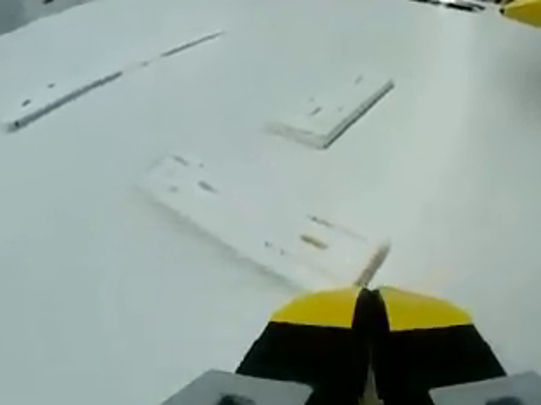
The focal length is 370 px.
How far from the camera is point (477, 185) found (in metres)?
0.162

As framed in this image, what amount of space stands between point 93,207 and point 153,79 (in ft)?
0.549

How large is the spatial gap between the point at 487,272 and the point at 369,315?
58 mm

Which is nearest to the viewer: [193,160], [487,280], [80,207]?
[487,280]

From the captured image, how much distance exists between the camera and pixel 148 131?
230 mm

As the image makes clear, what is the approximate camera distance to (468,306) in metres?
0.114

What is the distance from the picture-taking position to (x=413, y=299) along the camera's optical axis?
0.098 meters

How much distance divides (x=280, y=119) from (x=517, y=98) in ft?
0.612

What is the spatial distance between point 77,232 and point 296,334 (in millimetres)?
126

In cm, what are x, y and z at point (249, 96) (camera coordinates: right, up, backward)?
(-1.7, 7.5, -25.7)

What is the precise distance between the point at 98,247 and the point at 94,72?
0.255 meters

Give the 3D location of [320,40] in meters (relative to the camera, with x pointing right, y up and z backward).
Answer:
(0.048, 0.168, -0.353)

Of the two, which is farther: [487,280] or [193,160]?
[193,160]

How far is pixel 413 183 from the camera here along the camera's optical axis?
16.9 cm

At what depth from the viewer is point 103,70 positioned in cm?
33.4

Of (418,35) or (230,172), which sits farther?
(418,35)

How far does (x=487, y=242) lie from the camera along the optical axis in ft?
0.441

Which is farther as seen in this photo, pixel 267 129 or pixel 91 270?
pixel 267 129

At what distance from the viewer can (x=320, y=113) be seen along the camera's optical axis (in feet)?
0.724

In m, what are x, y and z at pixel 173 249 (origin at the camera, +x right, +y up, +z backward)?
(-0.042, -0.021, -0.153)

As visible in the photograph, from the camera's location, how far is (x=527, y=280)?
11.6 centimetres

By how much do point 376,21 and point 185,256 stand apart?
397 mm

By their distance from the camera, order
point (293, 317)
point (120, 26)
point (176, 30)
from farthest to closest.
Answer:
1. point (120, 26)
2. point (176, 30)
3. point (293, 317)
